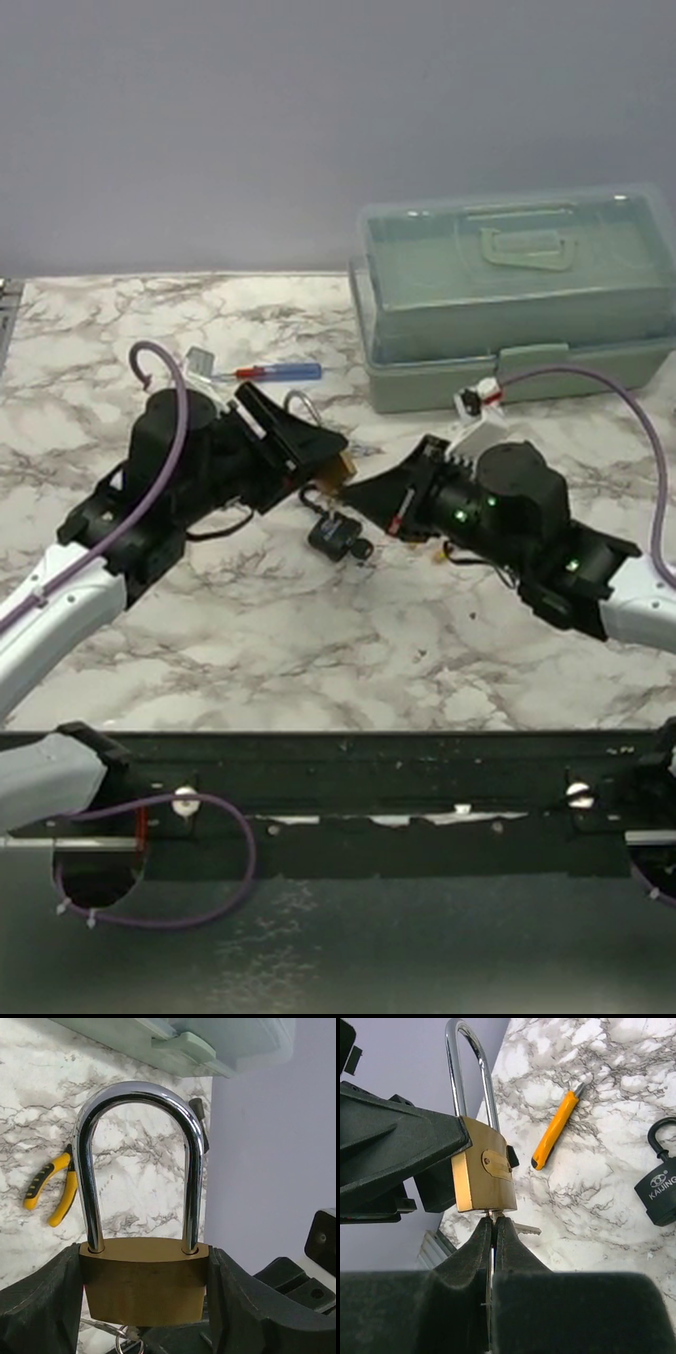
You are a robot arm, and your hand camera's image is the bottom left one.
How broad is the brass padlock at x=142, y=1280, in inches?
1.8 inches.
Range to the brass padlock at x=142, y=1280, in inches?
5.1 inches.
